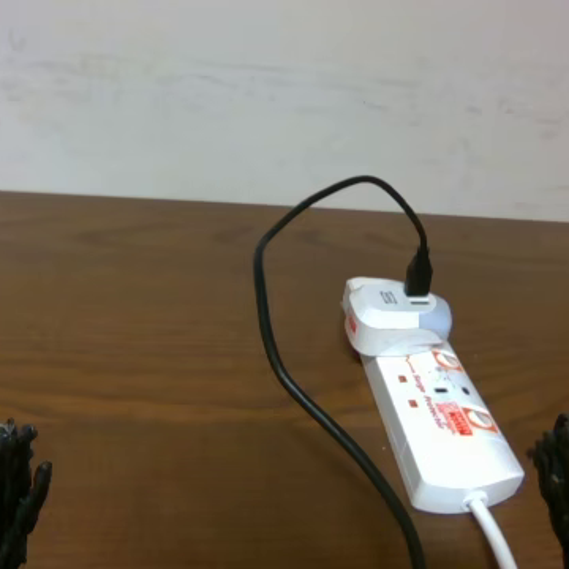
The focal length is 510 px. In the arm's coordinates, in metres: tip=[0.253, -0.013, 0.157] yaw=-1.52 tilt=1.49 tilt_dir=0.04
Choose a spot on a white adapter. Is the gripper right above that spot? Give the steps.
White adapter: pixel (391, 313)
Spot straight below the gripper: below the picture
Gap right in the picture ≈ 0.083 m
Gap up in the picture ≈ 0.223 m
Picture right, in the arm's axes = (cos(yaw), sin(yaw)) = (cos(-1.52), sin(-1.52)) = (0.051, -0.999)
Picture up, in the arm's axes = (-sin(yaw), cos(yaw)) = (0.999, 0.051)
Move = gap right * picture right + gap up * picture up = 0.083 * (0.051, -0.999) + 0.223 * (0.999, 0.051) = (0.227, -0.072) m
Goal = tip + move = (0.253, -0.013) + (0.227, -0.072) = (0.480, -0.085) m
Length of the move = sqrt(0.227^2 + (-0.072)^2) = 0.238 m
Lined up (within 0.02 m)? 0.238 >= 0.02, so no
